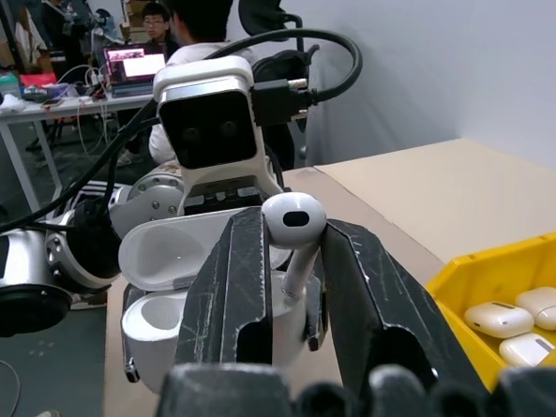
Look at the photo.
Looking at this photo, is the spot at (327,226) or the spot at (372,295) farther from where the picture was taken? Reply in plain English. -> Farther: the spot at (327,226)
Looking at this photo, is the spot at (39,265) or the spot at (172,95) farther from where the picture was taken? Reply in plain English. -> Farther: the spot at (39,265)
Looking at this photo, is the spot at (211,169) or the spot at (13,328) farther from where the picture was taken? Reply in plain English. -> Farther: the spot at (13,328)
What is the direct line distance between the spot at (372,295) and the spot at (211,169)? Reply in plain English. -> Roughly 12.4 cm in a straight line.
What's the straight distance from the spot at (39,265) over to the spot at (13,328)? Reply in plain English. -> About 5.2 cm, straight-line.
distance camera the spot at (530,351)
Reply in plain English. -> I'd say 30.5 cm.
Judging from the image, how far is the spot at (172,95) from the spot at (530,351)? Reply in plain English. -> About 33.6 cm, straight-line.
